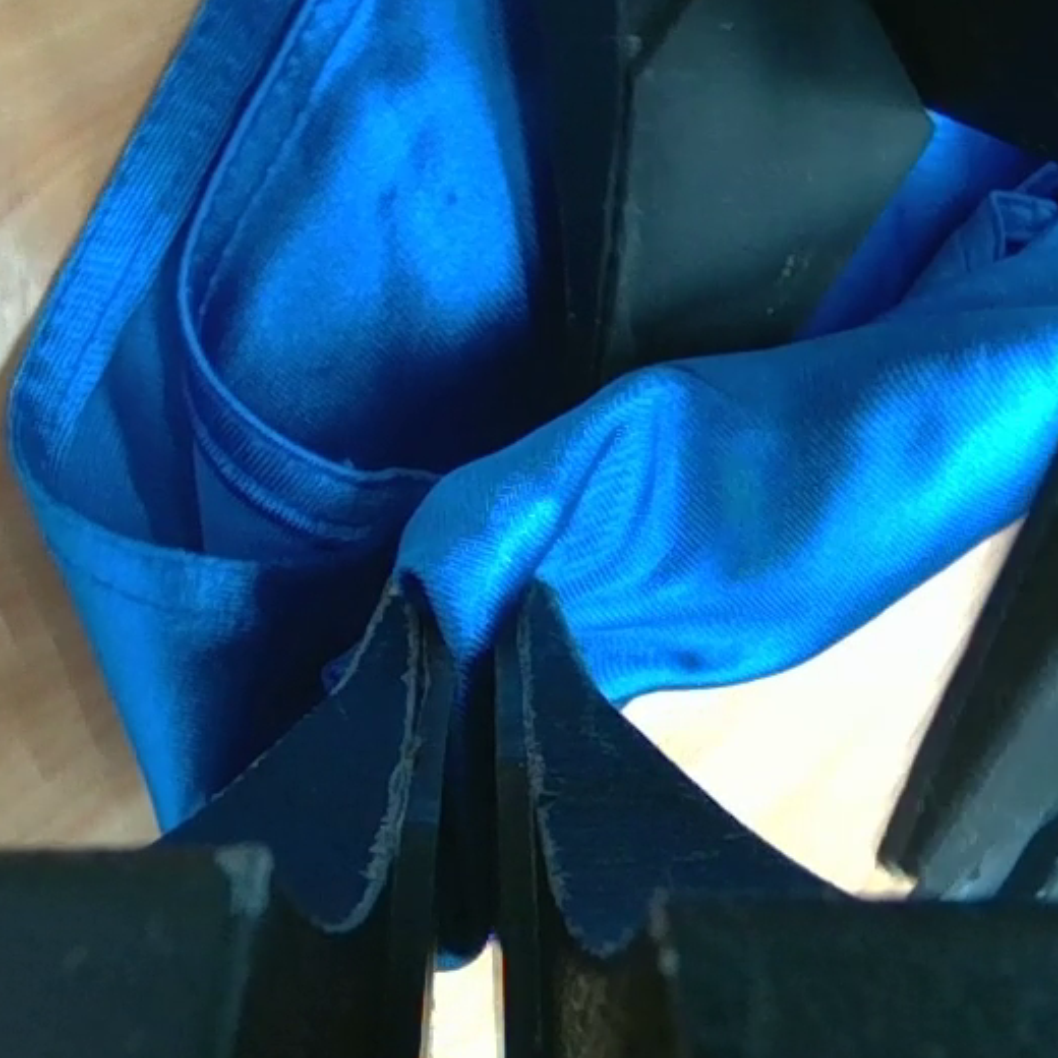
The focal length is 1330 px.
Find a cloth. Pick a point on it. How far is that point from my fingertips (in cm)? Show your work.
Where the fingertips would meet: at (473, 619), depth: about 14.9 cm
Cloth: at (285, 434), depth: about 15.1 cm
Forward = object depth - fingertip depth = 15.1 - 14.9 = 0.2 cm
Right of the fingertips: about -2.1 cm
Down from the fingertips: about -2.1 cm
Distance = sqrt(forward^2 + right^2 + down^2) = sqrt(0.2^2 + (-2.1)^2 + (-2.1)^2) = 3.0 cm
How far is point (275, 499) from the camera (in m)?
0.138
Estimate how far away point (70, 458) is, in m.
0.134
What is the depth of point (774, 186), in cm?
16.7
